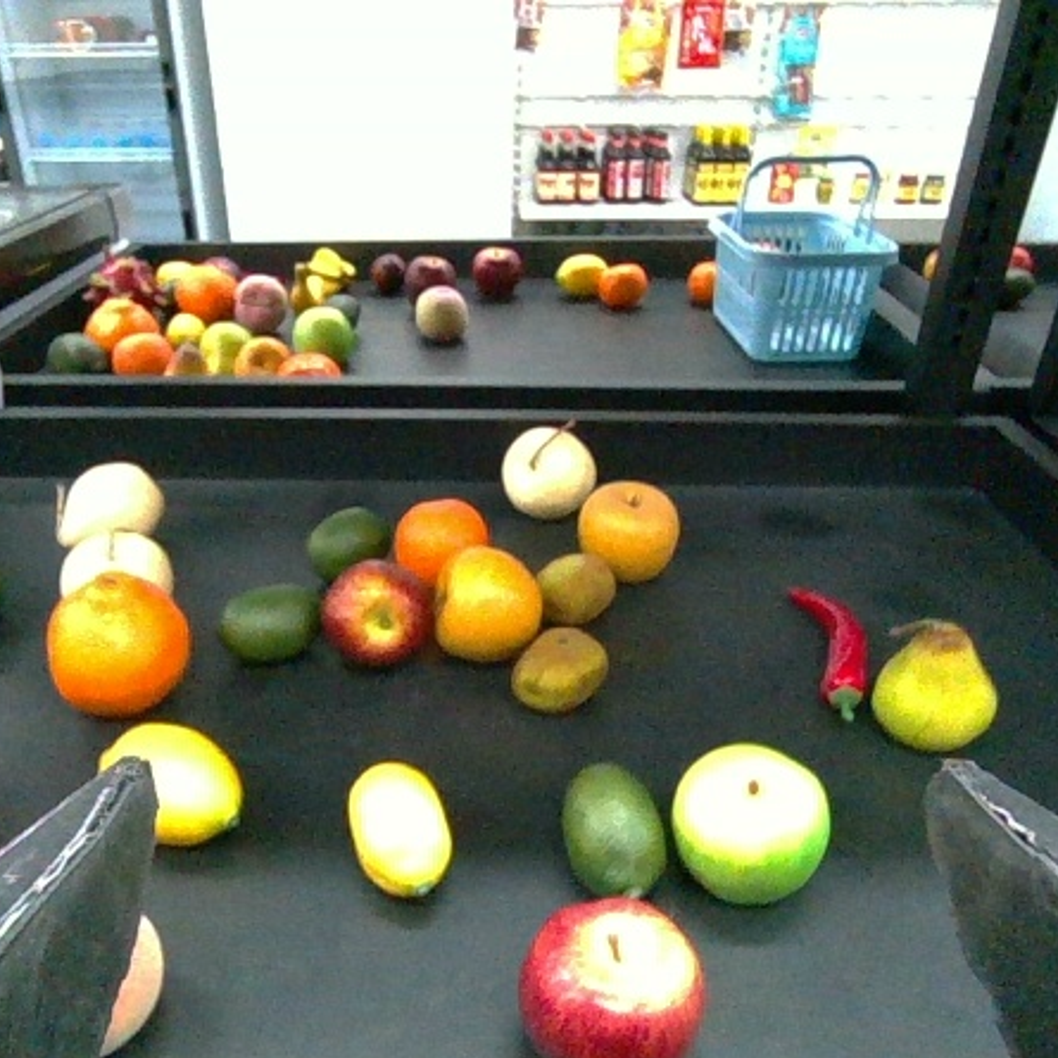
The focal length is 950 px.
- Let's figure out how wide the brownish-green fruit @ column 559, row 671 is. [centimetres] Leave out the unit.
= 7.5
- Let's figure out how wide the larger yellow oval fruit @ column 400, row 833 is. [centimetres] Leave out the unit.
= 5.7
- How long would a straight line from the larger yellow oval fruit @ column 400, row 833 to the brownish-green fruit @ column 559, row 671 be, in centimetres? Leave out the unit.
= 19.2
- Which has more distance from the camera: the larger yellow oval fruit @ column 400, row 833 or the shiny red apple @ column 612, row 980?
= larger yellow oval fruit
